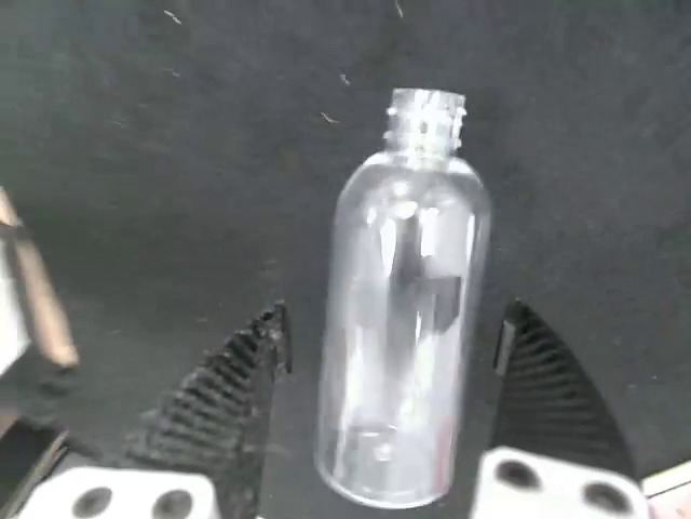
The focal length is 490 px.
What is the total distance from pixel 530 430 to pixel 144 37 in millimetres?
138

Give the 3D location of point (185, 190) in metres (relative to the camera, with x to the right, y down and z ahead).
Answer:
(-0.050, -0.021, 0.158)

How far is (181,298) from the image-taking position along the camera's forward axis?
17.7cm

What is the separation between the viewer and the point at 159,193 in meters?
0.159

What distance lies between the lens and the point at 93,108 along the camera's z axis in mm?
148

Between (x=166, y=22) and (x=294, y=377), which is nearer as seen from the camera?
(x=166, y=22)

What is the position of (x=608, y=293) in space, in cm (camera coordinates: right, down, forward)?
(8.8, 1.3, 16.1)

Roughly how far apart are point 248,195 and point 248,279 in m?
0.031

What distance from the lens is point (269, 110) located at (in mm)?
143

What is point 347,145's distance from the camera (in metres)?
0.146

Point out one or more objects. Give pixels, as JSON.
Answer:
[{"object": "clear plastic bottle", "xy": [405, 293]}]

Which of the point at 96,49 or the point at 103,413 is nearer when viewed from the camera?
the point at 96,49

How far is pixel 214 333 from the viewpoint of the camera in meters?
0.183

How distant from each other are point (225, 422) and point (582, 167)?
12.0 cm

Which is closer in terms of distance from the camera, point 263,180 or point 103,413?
point 263,180

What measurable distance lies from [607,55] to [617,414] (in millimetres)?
129

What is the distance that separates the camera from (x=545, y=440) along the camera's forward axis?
0.086 m

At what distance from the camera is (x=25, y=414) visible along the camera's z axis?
0.708 ft
